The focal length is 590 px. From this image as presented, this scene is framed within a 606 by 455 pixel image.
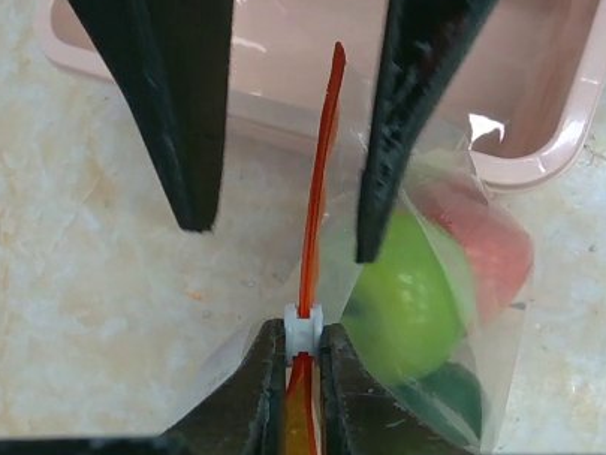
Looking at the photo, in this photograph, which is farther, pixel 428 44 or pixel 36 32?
pixel 36 32

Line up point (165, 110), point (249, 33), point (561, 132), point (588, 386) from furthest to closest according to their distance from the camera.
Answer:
1. point (249, 33)
2. point (588, 386)
3. point (561, 132)
4. point (165, 110)

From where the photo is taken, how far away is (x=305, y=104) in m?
0.433

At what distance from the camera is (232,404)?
0.093m

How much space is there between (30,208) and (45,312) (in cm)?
8.6

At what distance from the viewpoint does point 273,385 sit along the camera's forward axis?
104mm

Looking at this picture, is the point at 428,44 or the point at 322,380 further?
the point at 322,380

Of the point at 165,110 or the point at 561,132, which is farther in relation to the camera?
the point at 561,132

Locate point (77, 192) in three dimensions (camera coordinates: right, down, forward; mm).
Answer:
(-179, -27, 464)

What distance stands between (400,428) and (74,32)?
0.329m

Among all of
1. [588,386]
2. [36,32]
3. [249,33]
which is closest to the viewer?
[36,32]

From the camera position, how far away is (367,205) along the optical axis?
0.118m

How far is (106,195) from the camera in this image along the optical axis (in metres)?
0.458

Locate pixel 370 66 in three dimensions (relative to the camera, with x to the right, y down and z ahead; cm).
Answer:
(4.8, -11.4, 42.6)

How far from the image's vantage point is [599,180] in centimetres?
37.6

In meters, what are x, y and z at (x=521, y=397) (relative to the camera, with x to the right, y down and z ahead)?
(0.138, 0.107, 0.361)

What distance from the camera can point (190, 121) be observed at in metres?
0.123

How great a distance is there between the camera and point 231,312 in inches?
16.36

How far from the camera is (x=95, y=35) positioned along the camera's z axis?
0.341ft

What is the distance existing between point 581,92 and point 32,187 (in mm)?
407

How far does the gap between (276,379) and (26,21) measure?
0.506m

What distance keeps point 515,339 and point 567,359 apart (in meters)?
0.033

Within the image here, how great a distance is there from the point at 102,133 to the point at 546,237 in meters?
0.340
